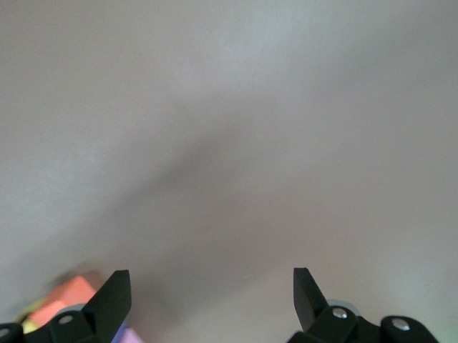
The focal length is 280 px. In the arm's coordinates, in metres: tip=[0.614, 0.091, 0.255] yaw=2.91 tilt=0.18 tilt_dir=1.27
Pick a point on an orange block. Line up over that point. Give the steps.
Orange block: at (75, 292)
Spot straight below the gripper: (223, 162)
Offset right in the image ~ -0.241 m
Offset up in the image ~ -0.207 m
Image right, in the arm's axes = (cos(yaw), sin(yaw)) = (cos(2.91), sin(2.91)) = (-0.973, 0.230)
Image up, in the arm's axes = (-sin(yaw), cos(yaw)) = (-0.230, -0.973)
Move = offset right * image right + offset up * image up = -0.241 * (-0.973, 0.230) + (-0.207) * (-0.230, -0.973) = (0.282, 0.146) m
Goal = tip + move = (0.614, 0.091) + (0.282, 0.146) = (0.896, 0.237) m
Distance to move = sqrt(0.282**2 + 0.146**2) = 0.318 m
Lined up already (within 0.02 m)? 0.318 >= 0.02, so no
